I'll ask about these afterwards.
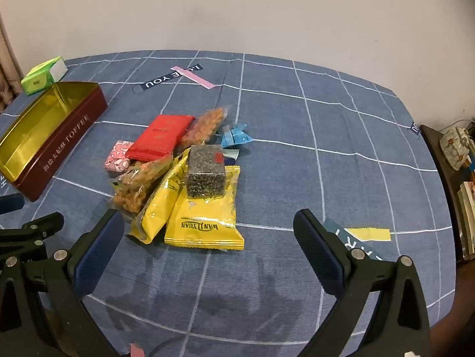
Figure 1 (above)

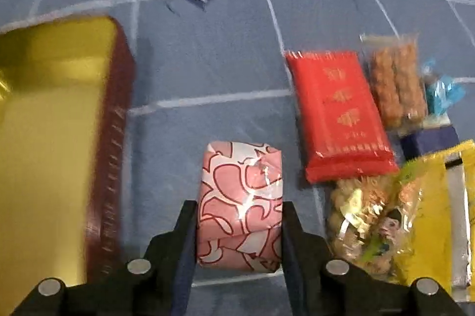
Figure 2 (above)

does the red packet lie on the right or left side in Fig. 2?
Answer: Right.
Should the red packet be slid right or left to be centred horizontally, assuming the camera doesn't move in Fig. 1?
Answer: Right.
